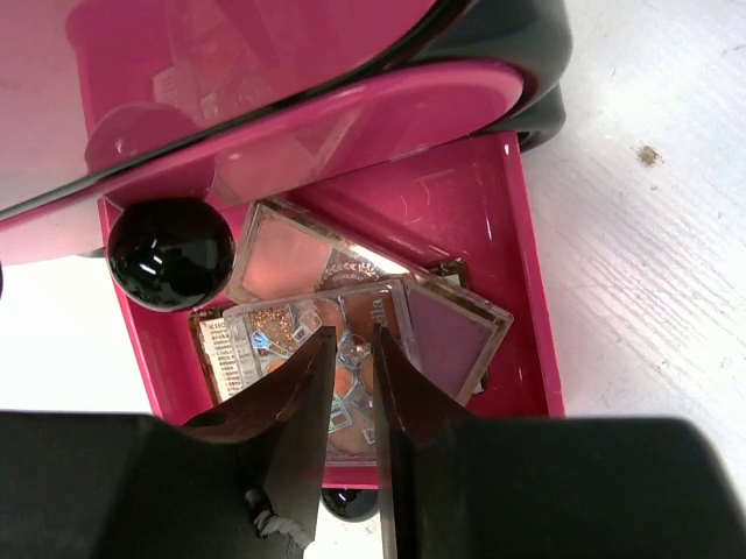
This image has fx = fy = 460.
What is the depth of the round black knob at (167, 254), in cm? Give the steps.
Physical span ≈ 3.0 cm
Edges: (106, 254), (233, 254)
Apparent span = 233 - 106 = 127 px
Depth = focal length * physical span / apparent span = 460 * 3.0 / 127 = 10.9 cm
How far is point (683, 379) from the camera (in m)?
0.160
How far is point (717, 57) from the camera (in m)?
0.145
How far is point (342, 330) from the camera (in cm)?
16.8
